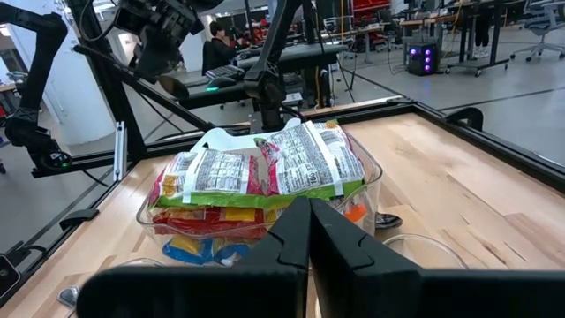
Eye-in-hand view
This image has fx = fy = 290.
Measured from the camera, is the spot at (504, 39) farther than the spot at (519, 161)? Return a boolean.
True
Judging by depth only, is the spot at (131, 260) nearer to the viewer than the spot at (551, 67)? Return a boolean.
True
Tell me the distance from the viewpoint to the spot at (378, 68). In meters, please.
It's 5.268 m away.
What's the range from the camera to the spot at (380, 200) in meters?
0.426 m from the camera.
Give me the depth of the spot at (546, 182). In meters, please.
Approximately 0.395 m.
